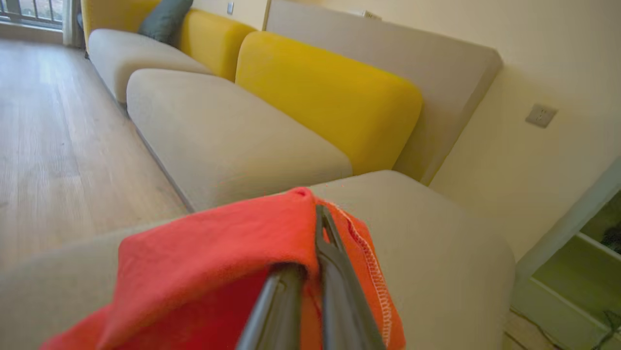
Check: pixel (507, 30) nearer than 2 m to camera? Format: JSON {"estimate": true}
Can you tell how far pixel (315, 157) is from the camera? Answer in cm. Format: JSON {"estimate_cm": 83}
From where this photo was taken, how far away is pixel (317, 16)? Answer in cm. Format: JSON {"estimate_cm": 148}
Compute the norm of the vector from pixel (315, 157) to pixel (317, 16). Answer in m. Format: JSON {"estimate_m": 1.13}
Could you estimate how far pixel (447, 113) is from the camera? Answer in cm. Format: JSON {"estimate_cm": 103}
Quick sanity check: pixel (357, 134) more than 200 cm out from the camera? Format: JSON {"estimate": false}
